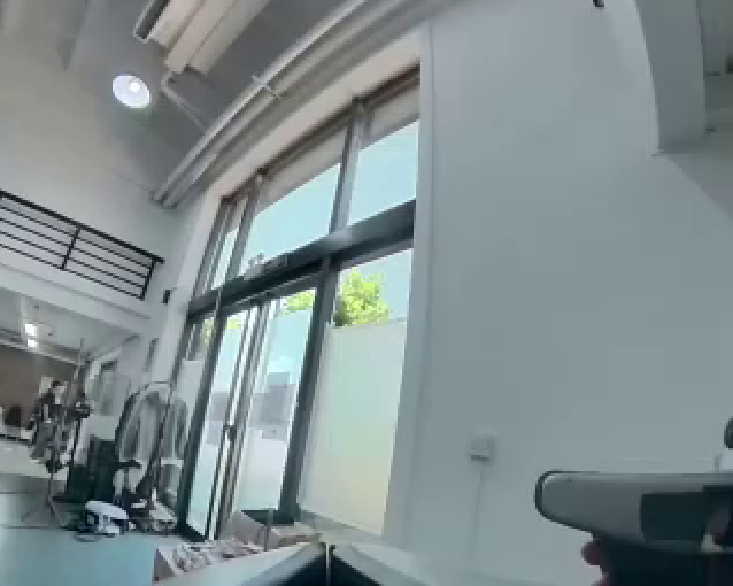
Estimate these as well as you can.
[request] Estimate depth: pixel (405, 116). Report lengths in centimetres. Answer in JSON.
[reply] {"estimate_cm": 308.7}
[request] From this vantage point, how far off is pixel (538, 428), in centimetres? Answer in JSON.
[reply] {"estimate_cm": 107.3}
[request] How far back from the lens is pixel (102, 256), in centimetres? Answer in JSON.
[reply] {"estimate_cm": 449.5}
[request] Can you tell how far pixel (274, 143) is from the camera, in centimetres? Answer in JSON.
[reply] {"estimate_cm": 418.9}
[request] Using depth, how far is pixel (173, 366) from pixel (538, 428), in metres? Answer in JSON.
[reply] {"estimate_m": 4.202}
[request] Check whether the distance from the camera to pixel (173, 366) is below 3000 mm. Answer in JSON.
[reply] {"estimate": false}
